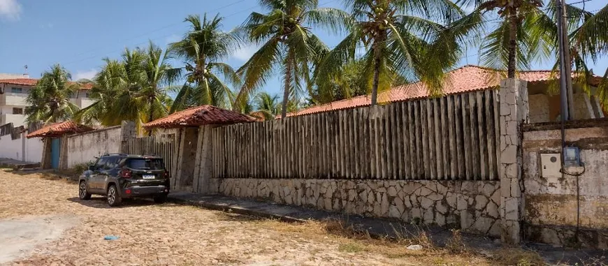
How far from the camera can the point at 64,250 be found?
24.5 ft

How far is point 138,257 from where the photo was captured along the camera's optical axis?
6918 millimetres

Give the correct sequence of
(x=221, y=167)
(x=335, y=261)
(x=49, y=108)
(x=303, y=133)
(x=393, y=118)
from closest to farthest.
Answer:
(x=335, y=261), (x=393, y=118), (x=303, y=133), (x=221, y=167), (x=49, y=108)

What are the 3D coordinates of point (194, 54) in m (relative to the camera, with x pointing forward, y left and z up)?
(21.73, 5.43, 3.88)

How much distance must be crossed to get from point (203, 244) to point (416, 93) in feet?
37.2

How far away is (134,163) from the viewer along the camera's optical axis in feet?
43.8

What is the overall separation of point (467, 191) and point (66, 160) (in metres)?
28.6

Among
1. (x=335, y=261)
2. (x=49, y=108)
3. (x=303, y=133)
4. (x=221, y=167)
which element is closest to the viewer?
(x=335, y=261)

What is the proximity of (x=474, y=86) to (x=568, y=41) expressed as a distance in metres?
6.37

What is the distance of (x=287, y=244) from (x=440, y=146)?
146 inches

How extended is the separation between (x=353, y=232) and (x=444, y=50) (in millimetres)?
5235

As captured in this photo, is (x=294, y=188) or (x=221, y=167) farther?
(x=221, y=167)

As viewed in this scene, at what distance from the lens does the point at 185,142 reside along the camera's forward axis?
1695 cm

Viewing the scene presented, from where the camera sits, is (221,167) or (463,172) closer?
(463,172)

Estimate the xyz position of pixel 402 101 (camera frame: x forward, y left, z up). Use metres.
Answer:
(9.83, -2.20, 0.71)

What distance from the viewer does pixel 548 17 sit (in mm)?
11031

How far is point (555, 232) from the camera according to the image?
7391 mm

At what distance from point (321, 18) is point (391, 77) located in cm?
335

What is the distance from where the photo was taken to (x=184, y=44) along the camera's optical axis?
70.1ft

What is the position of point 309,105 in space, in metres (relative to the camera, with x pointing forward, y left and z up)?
(32.44, -0.44, 2.07)

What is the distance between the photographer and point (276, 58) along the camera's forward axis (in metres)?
15.9

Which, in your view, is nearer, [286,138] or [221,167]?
[286,138]

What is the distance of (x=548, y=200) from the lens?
7488 millimetres
